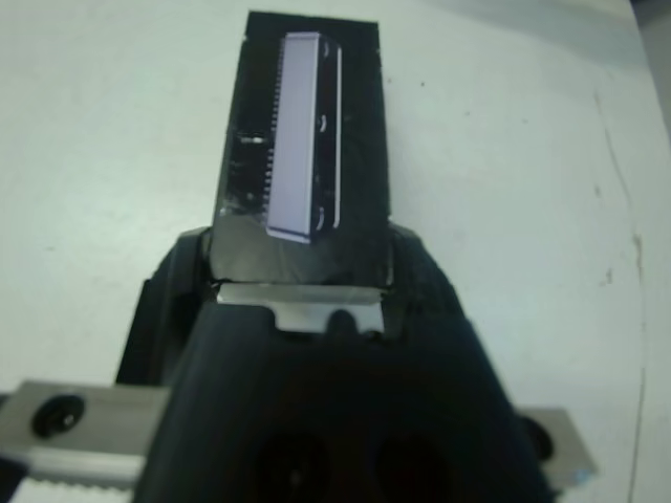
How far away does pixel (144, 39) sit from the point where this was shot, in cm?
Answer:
18.4 cm
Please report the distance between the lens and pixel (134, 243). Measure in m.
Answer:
0.148 m
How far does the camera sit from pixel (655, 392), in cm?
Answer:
14.9 cm
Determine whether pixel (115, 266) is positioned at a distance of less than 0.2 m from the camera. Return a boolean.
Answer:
true
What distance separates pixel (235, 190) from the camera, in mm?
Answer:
99 mm
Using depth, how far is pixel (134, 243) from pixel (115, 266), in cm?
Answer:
1.3 cm
